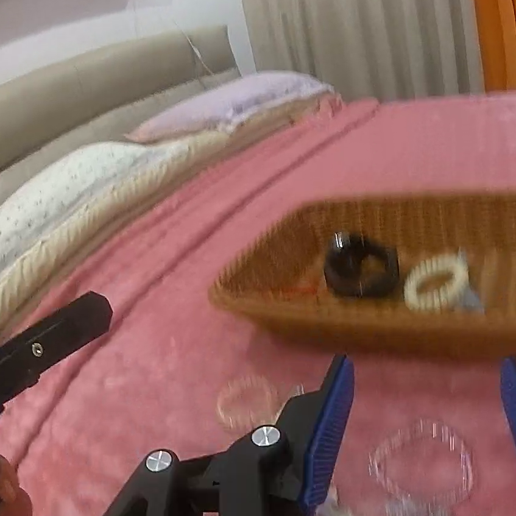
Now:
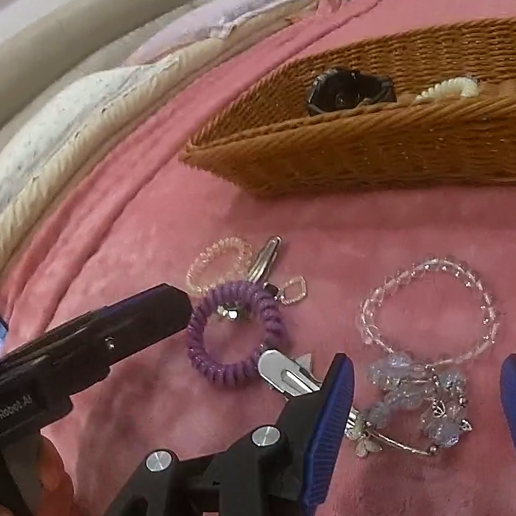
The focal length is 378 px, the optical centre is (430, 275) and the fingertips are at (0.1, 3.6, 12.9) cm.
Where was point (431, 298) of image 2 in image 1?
[425, 454]
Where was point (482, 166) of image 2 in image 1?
[468, 351]
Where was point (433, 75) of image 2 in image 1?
[430, 237]
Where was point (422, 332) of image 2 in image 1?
[418, 478]
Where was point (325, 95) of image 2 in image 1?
[337, 259]
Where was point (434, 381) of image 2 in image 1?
[428, 513]
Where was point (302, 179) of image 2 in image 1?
[317, 334]
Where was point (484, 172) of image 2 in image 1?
[469, 354]
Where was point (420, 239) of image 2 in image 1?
[416, 405]
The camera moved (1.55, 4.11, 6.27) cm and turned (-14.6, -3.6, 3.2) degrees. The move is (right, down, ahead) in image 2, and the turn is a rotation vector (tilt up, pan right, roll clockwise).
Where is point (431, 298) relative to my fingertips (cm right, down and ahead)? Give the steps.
In image 1: (425, 454)
Lens distortion: too large to triangulate
Depth by eye ≈ 16.3 cm
Right of the camera = (x − centre x) × depth / focal length = (431 − 430) × 16.3 / 378 = 0.0 cm
Down from the camera = (y − centre y) × depth / focal length = (298 − 275) × 16.3 / 378 = 1.0 cm
From the fingertips = (right, down, depth) − fingertips = (0.0, 1.0, 16.3) − (0.1, 3.6, 12.9) = (-0.1, -2.6, 3.4) cm
Would the fingertips close on that exact spot? no
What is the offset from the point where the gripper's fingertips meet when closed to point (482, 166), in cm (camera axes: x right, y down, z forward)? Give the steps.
In image 1: (468, 351)
Lens distortion: too large to triangulate
Depth by eye ≈ 18.8 cm
Right of the camera ≈ 2.7 cm
Down from the camera ≈ -5.6 cm
From the fingertips = (right, down, depth) − fingertips = (2.7, -5.6, 18.8) − (0.1, 3.6, 12.9) = (2.6, -9.2, 5.9) cm
Would the fingertips close on that exact spot? no
